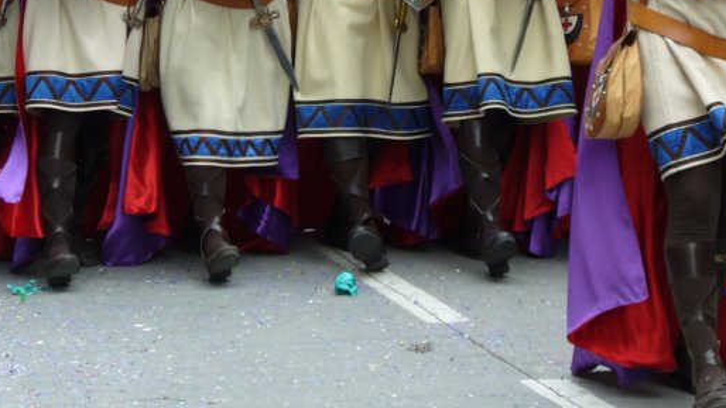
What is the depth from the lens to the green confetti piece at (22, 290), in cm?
688.7
